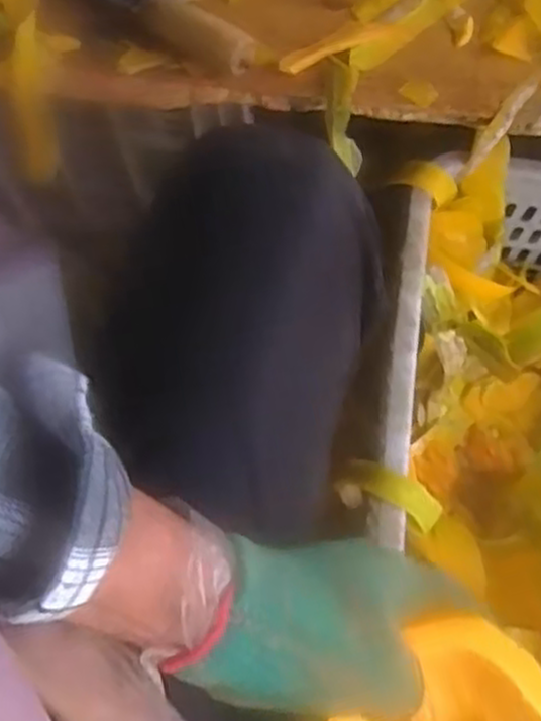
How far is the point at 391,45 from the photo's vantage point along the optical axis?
0.536 metres

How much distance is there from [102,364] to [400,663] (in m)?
0.180

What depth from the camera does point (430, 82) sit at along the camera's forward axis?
1.720ft

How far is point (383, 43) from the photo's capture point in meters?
0.536

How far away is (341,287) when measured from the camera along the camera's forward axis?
1.247 feet

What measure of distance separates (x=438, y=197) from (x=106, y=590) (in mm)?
393

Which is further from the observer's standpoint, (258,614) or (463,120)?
(463,120)

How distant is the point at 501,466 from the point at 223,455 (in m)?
0.405

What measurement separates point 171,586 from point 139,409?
9.5 centimetres

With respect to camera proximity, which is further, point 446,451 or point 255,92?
point 446,451

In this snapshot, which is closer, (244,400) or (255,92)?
(244,400)

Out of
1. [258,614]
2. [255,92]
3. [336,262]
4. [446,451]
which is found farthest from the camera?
[446,451]

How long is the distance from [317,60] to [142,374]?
27.8cm

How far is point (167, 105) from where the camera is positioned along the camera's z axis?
534mm

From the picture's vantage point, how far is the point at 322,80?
51.9 centimetres

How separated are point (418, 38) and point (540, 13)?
0.101m

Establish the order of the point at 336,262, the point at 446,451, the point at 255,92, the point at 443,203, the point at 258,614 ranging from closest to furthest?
the point at 258,614
the point at 336,262
the point at 255,92
the point at 443,203
the point at 446,451

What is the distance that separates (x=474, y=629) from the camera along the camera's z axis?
361mm

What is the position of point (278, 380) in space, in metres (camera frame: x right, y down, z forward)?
(0.004, 0.007, 0.386)

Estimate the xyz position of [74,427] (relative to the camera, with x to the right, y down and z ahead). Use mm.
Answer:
(-74, 23, 303)

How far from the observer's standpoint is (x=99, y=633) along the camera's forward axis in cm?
34.1

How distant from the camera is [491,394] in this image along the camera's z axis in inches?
29.77

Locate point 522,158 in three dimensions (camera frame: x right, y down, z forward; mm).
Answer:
(194, -156, 575)
